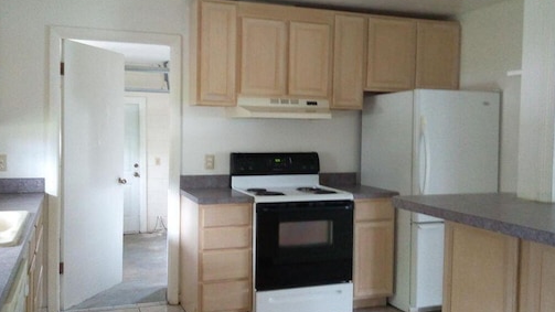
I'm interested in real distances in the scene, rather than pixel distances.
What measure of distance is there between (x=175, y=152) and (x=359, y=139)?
1.60 meters

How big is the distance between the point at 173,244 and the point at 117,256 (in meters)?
0.64

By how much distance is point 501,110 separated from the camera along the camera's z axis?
12.3ft

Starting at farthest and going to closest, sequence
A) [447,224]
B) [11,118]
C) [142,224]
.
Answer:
1. [142,224]
2. [11,118]
3. [447,224]

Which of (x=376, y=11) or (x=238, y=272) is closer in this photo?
(x=238, y=272)

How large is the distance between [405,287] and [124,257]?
2.90 m

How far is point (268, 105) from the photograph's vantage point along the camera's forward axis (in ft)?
11.7

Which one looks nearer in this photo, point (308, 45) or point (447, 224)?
point (447, 224)

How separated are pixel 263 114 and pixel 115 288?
1.92 m

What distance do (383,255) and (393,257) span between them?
0.33ft

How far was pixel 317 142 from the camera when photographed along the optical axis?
406 centimetres

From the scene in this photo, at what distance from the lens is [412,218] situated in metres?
3.56

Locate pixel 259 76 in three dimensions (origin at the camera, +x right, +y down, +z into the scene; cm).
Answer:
(-13, -59, 354)

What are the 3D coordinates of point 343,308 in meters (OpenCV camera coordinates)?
(0.47, 1.10, 3.48)

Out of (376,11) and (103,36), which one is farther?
(376,11)

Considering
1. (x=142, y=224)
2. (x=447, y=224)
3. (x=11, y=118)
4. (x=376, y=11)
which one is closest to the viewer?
(x=447, y=224)

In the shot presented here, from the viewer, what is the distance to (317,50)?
3680mm

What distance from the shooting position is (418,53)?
13.1ft

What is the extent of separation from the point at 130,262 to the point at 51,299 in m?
1.41

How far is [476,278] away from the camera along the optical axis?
69.5 inches

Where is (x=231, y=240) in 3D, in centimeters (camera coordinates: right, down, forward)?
(-32, 58, 324)

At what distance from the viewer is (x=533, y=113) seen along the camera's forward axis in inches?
74.4

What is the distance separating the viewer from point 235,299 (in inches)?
129
